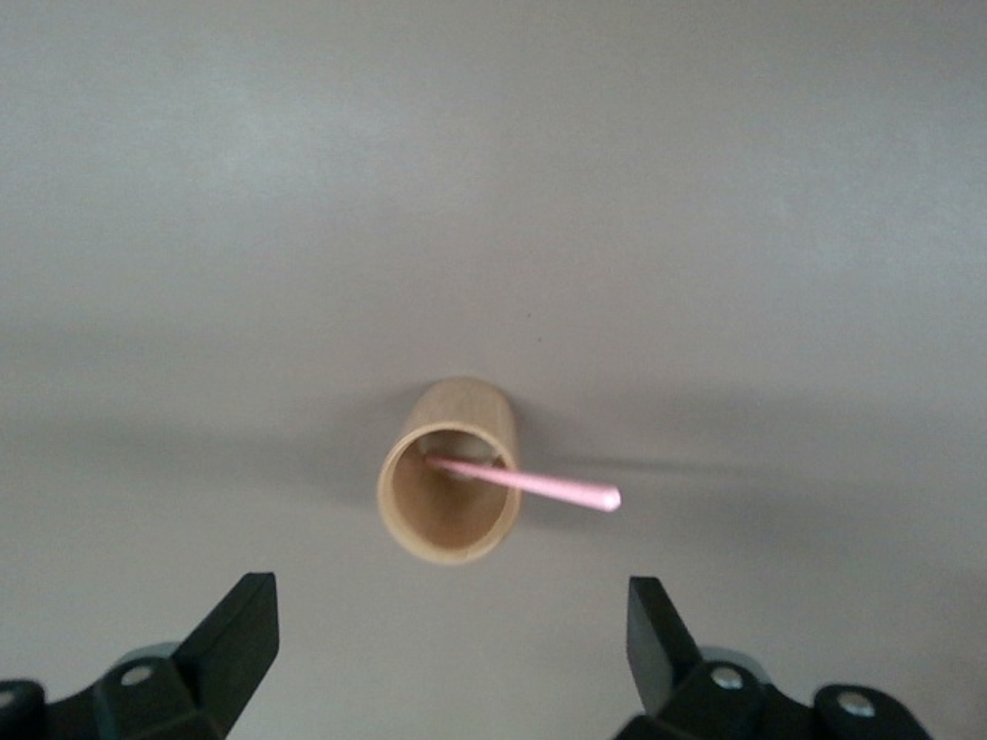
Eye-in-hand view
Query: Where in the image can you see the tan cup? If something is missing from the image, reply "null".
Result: (446, 503)
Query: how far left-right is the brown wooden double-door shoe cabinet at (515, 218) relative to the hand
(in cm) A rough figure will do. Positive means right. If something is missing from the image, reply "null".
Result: null
